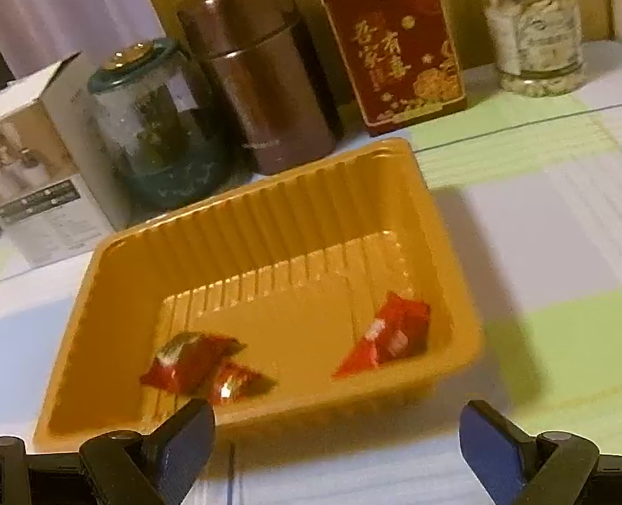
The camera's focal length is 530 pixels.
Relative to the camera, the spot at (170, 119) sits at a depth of 20 in.
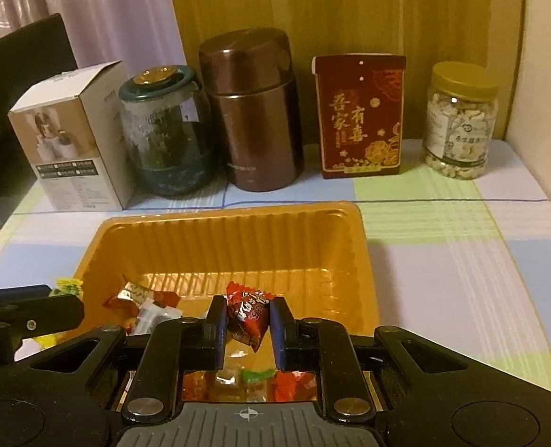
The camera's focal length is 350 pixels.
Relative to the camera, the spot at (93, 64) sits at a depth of 48 in.
